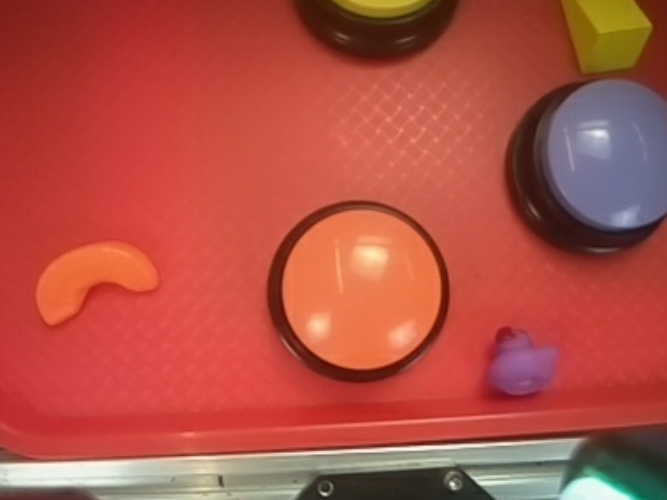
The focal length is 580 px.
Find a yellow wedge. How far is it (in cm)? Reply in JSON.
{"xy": [601, 11], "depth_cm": 28.1}
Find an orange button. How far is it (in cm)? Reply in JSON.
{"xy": [358, 292], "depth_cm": 25.9}
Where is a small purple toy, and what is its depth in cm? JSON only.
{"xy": [520, 362], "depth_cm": 27.6}
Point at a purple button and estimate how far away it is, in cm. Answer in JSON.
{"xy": [615, 158], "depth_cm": 26.9}
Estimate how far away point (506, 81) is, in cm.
29.8
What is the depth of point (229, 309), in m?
0.29
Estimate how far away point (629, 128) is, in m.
0.27
